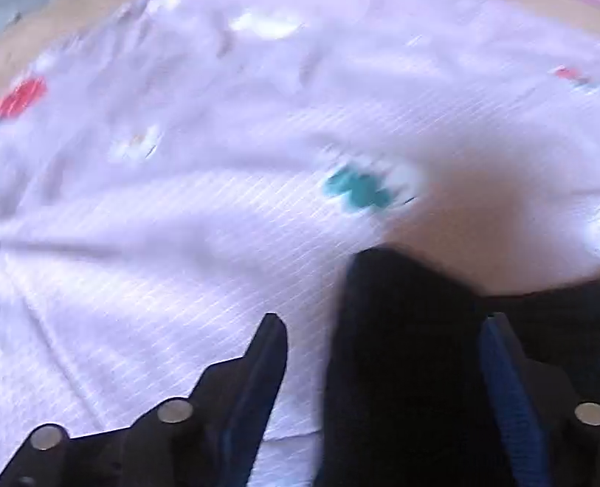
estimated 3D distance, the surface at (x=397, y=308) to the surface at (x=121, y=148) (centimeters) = 19.0
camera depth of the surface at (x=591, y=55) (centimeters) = 40.9
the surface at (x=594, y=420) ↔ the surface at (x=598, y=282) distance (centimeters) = 15.8
